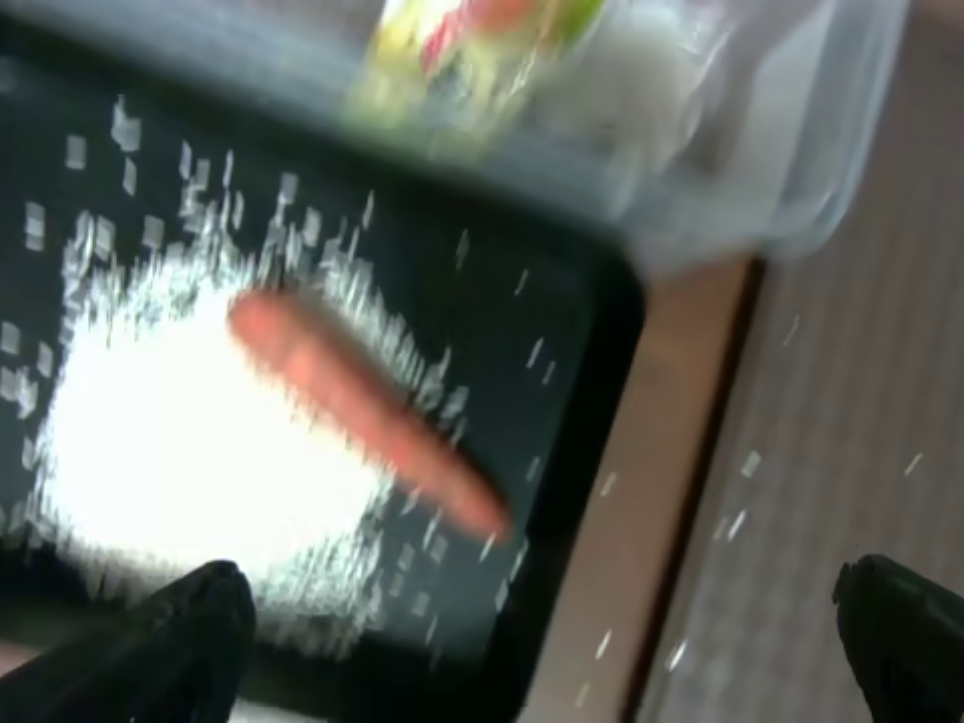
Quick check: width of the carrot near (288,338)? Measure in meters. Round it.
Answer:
0.02
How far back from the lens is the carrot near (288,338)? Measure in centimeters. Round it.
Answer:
22
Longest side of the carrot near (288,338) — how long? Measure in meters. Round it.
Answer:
0.13
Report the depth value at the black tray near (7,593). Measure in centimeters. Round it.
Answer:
22
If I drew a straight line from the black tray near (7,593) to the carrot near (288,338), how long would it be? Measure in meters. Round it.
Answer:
0.13
